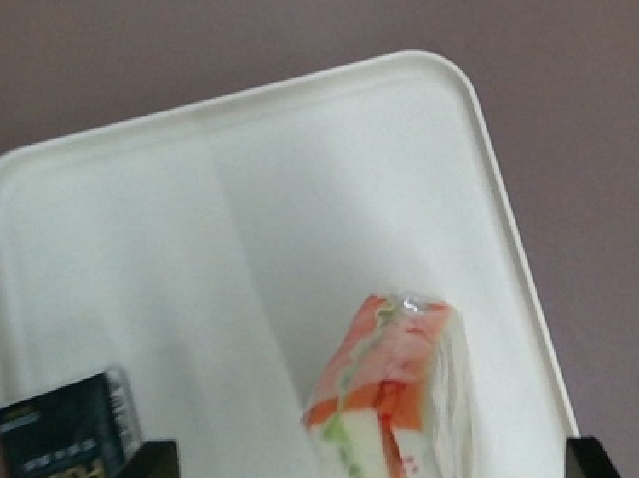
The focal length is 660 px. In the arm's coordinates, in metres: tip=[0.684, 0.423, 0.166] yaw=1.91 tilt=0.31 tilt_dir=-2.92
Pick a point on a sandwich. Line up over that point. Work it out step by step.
Sandwich: at (399, 444)
Where the gripper would land: (385, 415)
Offset right in the picture ≈ 0.005 m
Offset up in the picture ≈ -0.010 m
Picture right, in the arm's axes = (cos(yaw), sin(yaw)) = (cos(1.91), sin(1.91)) = (-0.333, 0.943)
Picture up, in the arm's axes = (-sin(yaw), cos(yaw)) = (-0.943, -0.333)
Move = offset right · picture right + offset up · picture up = 0.005 · (-0.333, 0.943) + (-0.010) · (-0.943, -0.333) = (0.008, 0.008) m
Goal = tip + move = (0.684, 0.423) + (0.008, 0.008) = (0.692, 0.431) m
Length of the move = √(0.008² + 0.008²) = 0.011 m
Lined up before moving (within 0.02 m)? 0.011 < 0.02, so yes
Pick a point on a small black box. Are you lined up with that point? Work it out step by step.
Small black box: at (63, 444)
Where the gripper would land: (385, 415)
Offset right in the picture ≈ -0.146 m
Offset up in the picture ≈ -0.020 m
Picture right, in the arm's axes = (cos(yaw), sin(yaw)) = (cos(1.91), sin(1.91)) = (-0.333, 0.943)
Picture up, in the arm's axes = (-sin(yaw), cos(yaw)) = (-0.943, -0.333)
Move = offset right · picture right + offset up · picture up = -0.146 · (-0.333, 0.943) + (-0.020) · (-0.943, -0.333) = (0.067, -0.131) m
Goal = tip + move = (0.684, 0.423) + (0.067, -0.131) = (0.751, 0.292) m
Length of the move = √(0.067² + (-0.131)²) = 0.147 m
Lined up (within 0.02 m)? 0.147 ≥ 0.02, so no
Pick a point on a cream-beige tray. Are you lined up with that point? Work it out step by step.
Cream-beige tray: at (174, 237)
Where the gripper would land: (385, 415)
Offset right in the picture ≈ -0.110 m
Offset up in the picture ≈ 0.078 m
Picture right, in the arm's axes = (cos(yaw), sin(yaw)) = (cos(1.91), sin(1.91)) = (-0.333, 0.943)
Picture up, in the arm's axes = (-sin(yaw), cos(yaw)) = (-0.943, -0.333)
Move = offset right · picture right + offset up · picture up = -0.110 · (-0.333, 0.943) + 0.078 · (-0.943, -0.333) = (-0.037, -0.130) m
Goal = tip + move = (0.684, 0.423) + (-0.037, -0.130) = (0.647, 0.293) m
Length of the move = √((-0.037)² + (-0.130)²) = 0.135 m
Lined up (within 0.02 m)? 0.135 ≥ 0.02, so no
